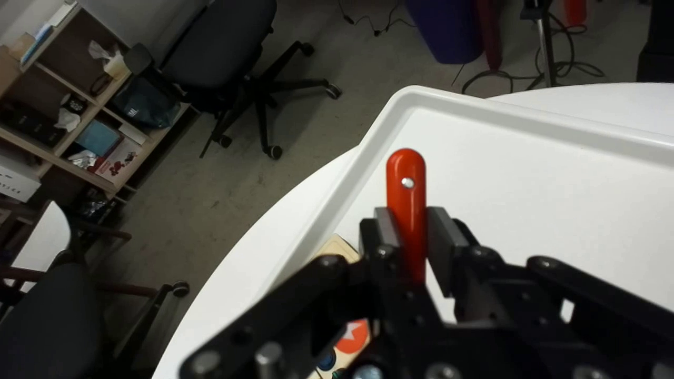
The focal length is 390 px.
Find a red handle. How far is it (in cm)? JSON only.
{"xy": [406, 166], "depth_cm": 16.3}
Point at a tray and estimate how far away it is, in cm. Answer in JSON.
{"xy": [553, 180], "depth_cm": 38.6}
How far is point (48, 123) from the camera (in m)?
2.178
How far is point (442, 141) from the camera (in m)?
0.480
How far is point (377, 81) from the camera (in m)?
1.946
